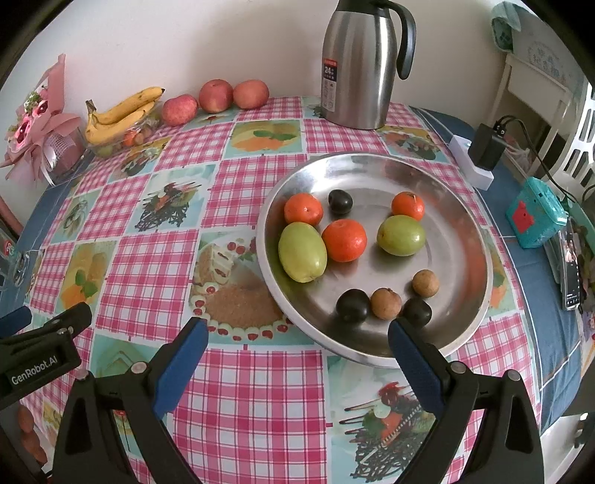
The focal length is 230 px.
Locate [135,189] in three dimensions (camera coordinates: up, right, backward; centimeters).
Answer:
(10.4, -25.2, -28.2)

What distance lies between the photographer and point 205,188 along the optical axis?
268 millimetres

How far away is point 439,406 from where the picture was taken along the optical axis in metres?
0.053

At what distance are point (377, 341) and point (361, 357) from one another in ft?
0.117

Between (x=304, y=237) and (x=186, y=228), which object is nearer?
(x=304, y=237)

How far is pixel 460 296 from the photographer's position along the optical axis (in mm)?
177

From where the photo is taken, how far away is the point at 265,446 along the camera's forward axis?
12.5 cm

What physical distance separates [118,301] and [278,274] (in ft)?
0.609

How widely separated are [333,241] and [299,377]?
113mm

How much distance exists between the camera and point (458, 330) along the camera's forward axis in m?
0.144

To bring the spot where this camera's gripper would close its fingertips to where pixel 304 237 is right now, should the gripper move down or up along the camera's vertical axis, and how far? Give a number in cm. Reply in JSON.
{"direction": "up", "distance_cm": 5.1}

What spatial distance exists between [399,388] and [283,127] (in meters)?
0.384

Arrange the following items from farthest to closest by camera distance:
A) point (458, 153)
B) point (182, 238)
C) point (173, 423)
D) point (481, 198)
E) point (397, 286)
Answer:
point (458, 153), point (481, 198), point (182, 238), point (397, 286), point (173, 423)

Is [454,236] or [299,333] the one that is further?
[454,236]

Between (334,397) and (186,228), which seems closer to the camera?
(334,397)

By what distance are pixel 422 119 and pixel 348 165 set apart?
312 millimetres

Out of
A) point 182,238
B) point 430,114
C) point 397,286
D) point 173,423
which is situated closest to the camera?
point 173,423

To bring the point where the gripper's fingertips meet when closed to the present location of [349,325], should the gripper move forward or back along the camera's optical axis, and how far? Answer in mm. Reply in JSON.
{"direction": "forward", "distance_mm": 44}

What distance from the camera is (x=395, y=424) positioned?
5.09 inches

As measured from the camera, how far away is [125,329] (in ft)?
0.573

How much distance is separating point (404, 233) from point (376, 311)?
73mm

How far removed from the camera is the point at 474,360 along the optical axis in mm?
150

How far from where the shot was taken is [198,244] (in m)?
0.225

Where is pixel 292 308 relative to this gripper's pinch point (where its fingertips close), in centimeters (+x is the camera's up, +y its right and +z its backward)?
(0.1, -0.4, -2.5)

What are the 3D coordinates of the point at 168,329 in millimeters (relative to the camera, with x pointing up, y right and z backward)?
(-67, -118, -178)

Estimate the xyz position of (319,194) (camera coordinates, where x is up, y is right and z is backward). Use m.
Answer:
(0.068, 0.026, -0.248)

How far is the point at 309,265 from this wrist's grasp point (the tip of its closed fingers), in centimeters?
5.5
